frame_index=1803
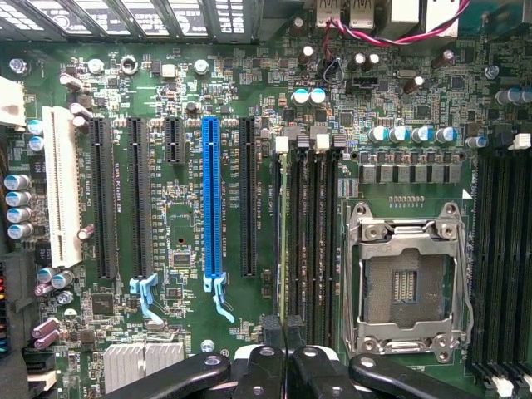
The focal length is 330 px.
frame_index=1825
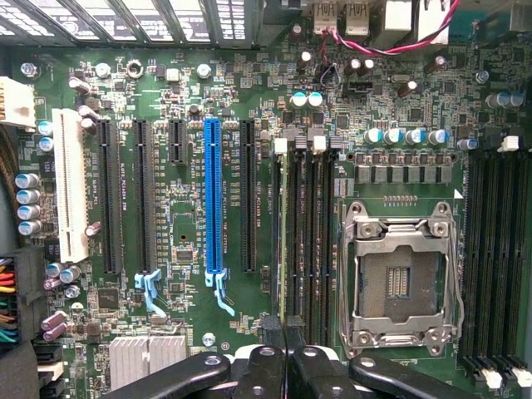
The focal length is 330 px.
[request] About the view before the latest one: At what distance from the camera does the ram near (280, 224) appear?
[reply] Its depth is about 192 millimetres.
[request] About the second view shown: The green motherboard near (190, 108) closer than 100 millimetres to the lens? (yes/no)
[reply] No
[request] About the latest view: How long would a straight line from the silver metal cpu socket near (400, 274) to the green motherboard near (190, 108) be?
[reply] Close to 167 millimetres.
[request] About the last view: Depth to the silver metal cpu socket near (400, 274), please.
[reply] Roughly 209 millimetres.
